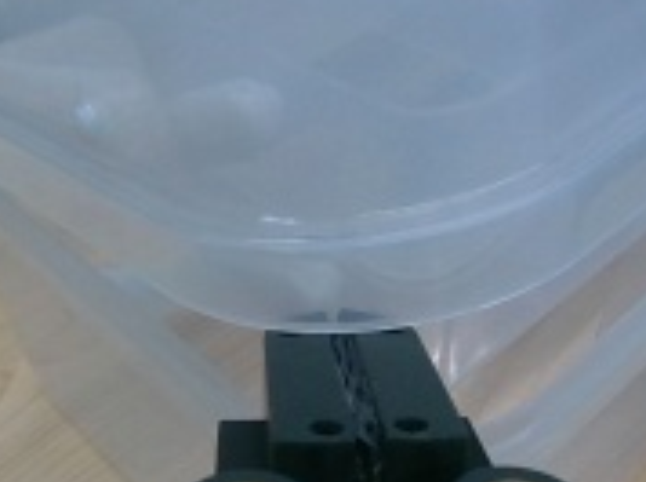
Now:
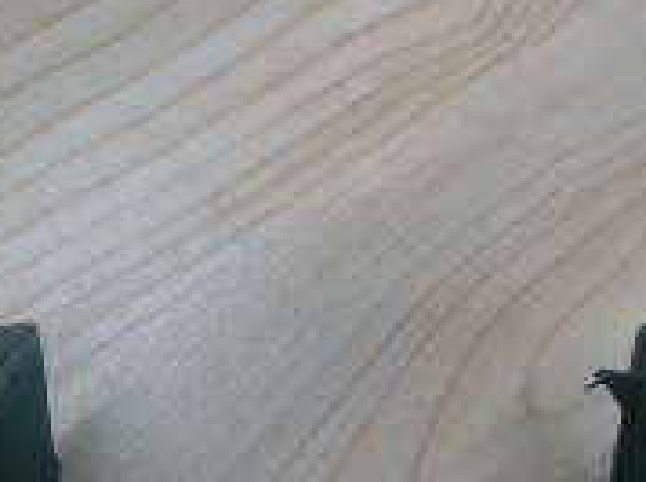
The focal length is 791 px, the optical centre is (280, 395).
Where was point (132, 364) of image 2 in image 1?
out of view
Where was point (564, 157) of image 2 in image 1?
out of view
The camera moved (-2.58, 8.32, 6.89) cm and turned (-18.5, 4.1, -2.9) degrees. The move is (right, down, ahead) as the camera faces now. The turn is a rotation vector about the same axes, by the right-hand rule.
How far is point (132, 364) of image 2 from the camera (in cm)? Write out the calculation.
Match in image 1: out of view, so can't triangulate
Depth by eye ≈ 11.3 cm
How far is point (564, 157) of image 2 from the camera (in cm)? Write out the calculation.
Match in image 1: out of view, so can't triangulate
Depth by eye ≈ 12.7 cm
